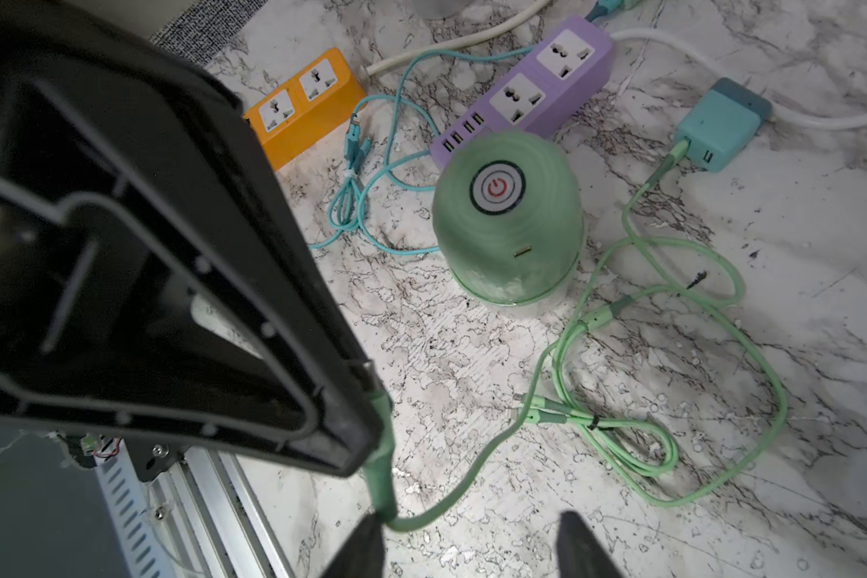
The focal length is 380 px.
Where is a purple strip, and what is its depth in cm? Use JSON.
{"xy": [555, 76], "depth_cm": 30.4}
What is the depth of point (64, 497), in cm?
37.1
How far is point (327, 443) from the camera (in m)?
0.085
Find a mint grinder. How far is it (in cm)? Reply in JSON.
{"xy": [508, 217], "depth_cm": 19.4}
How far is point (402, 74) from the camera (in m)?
0.387
